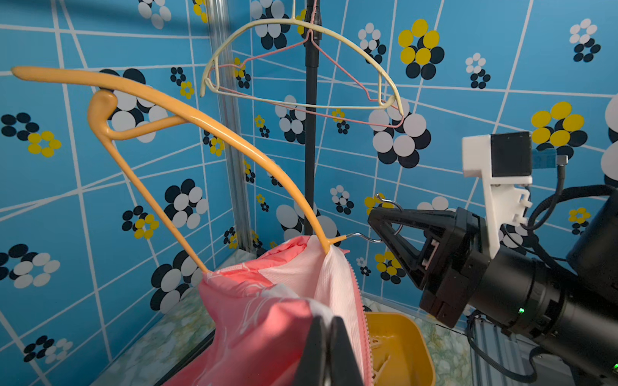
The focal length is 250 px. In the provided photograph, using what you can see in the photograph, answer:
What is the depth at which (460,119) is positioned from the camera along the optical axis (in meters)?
0.48

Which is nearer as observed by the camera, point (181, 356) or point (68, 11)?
point (68, 11)

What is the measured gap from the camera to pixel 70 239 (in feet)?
1.58

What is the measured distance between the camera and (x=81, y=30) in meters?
0.43

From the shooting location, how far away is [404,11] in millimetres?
455

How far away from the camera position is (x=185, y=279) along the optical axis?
0.75 metres

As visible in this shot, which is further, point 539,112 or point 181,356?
point 181,356

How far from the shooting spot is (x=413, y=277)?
0.768 feet

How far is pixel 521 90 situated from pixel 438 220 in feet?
1.24

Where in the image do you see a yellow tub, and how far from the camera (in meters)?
(421, 349), 0.532 meters

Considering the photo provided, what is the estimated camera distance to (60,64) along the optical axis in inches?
16.45

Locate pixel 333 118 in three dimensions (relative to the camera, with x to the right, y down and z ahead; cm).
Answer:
(6.1, -16.8, 60.4)

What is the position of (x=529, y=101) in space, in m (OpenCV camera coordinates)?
(0.387, -0.151, 0.421)

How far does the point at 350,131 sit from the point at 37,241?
605 mm

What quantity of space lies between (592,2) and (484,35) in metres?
0.14

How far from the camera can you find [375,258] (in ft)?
2.33

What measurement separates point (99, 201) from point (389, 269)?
68.2 centimetres

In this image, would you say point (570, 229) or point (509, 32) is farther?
point (570, 229)
